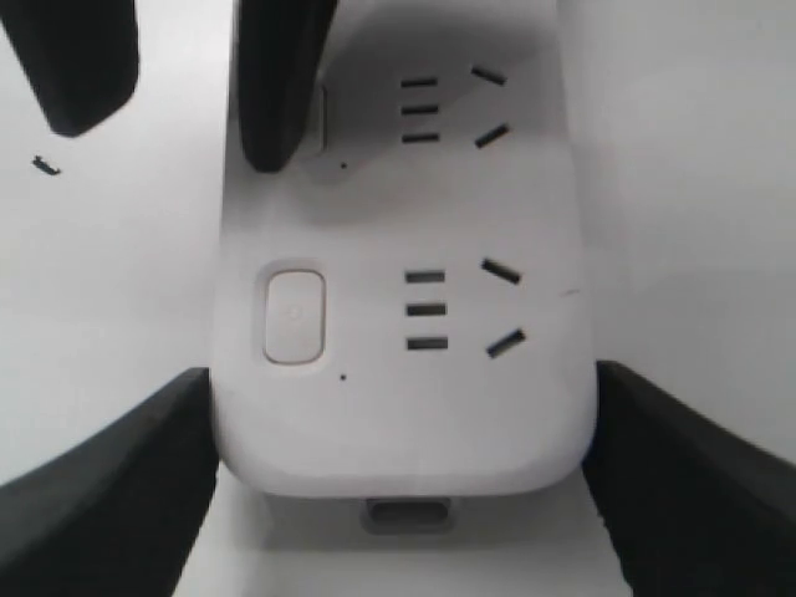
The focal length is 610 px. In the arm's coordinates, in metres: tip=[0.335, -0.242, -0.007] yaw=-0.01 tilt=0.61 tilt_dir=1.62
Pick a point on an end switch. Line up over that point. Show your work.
End switch: at (294, 317)
Going straight down, the gripper lands at: (404, 434)
Error right in the image ≈ -0.020 m
Error up in the image ≈ 0.021 m
Image right, in the arm's axes = (cos(yaw), sin(yaw)) = (cos(-0.01), sin(-0.01)) = (1.000, -0.010)
Image up, in the arm's axes = (-sin(yaw), cos(yaw)) = (0.010, 1.000)
Move = error right * image right + error up * image up = -0.020 * (1.000, -0.010) + 0.021 * (0.010, 1.000) = (-0.020, 0.021) m
New position = tip + move = (0.335, -0.242) + (-0.020, 0.021) = (0.315, -0.221) m
Distance to move = sqrt((-0.020)^2 + 0.021^2) = 0.029 m
Lined up to begin with (within 0.02 m)? 0.029 >= 0.02, so no
